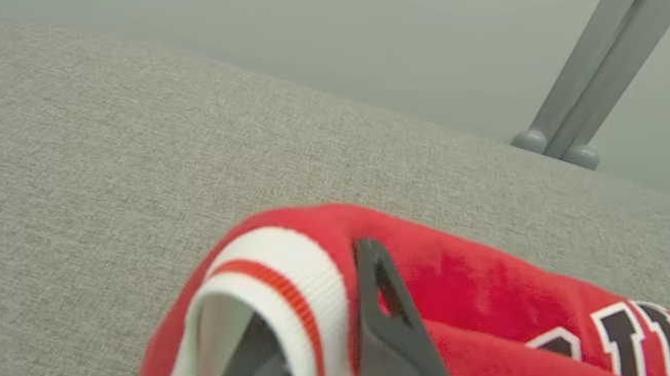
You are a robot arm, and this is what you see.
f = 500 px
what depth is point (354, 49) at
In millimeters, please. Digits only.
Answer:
603
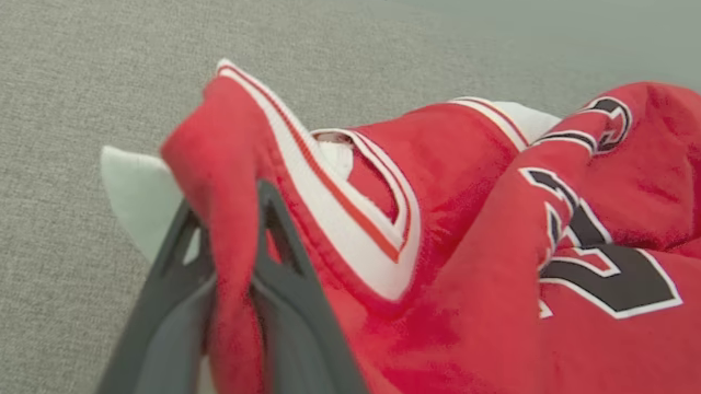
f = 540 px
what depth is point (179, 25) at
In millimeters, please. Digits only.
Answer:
303
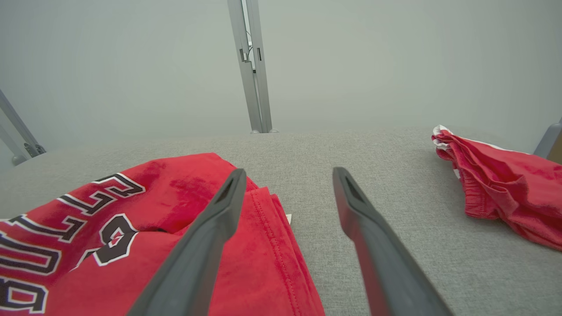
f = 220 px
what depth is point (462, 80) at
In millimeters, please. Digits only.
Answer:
619
